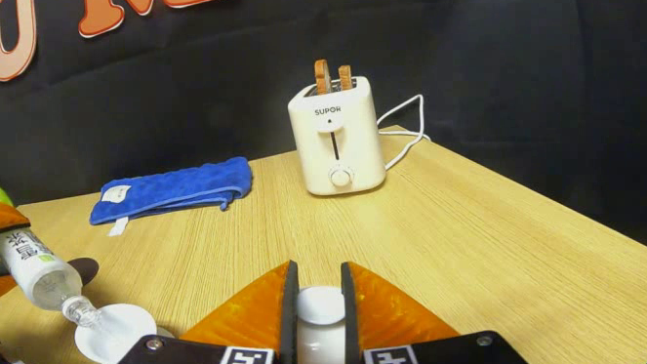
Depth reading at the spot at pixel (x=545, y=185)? Looking through the camera, the spot at pixel (x=545, y=185) is about 59.1 cm away.
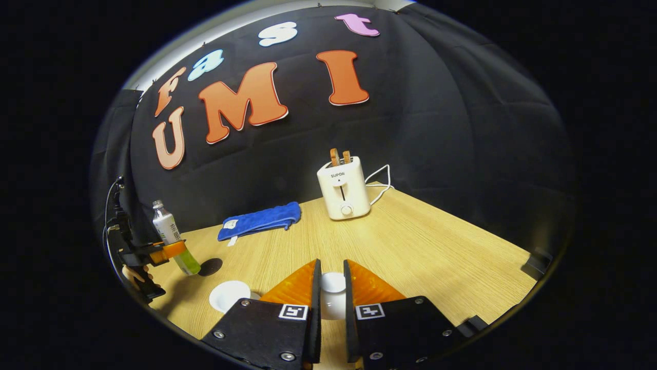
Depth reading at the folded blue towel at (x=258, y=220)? Looking through the camera, the folded blue towel at (x=258, y=220) is about 55.4 cm away.
